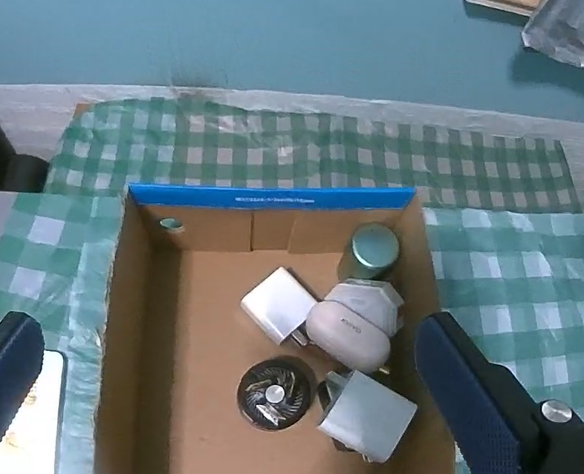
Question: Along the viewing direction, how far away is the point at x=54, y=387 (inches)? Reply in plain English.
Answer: The point at x=54, y=387 is at a depth of 13.6 in.

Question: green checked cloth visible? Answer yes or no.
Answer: Yes

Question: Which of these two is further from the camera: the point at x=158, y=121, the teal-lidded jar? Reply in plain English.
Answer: Comparing how far the point at x=158, y=121 and the teal-lidded jar are from the camera, the farther is the point at x=158, y=121.

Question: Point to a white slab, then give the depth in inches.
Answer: x=30, y=448, 12.5 in

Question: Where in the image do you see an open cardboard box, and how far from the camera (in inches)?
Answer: x=156, y=463, 13.1 in

